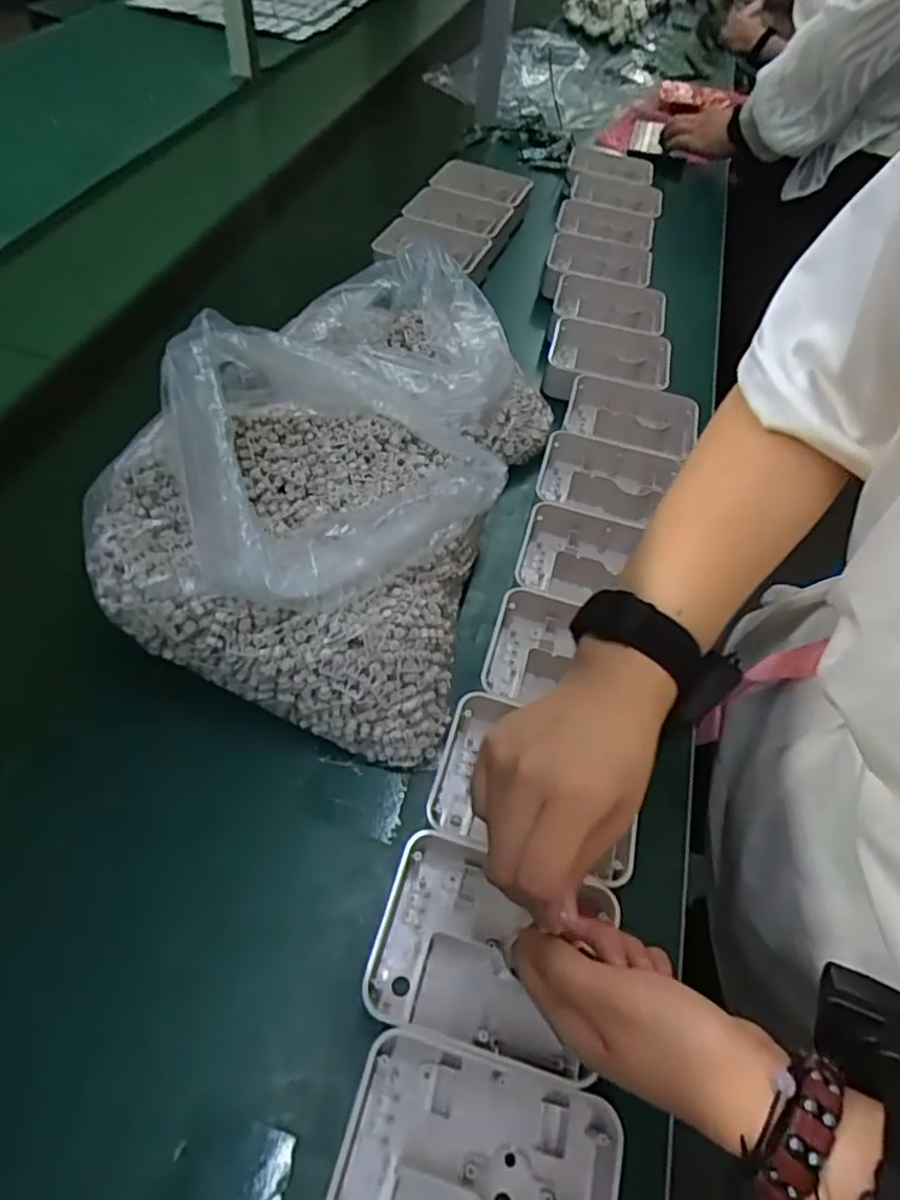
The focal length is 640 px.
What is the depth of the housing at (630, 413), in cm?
65.3
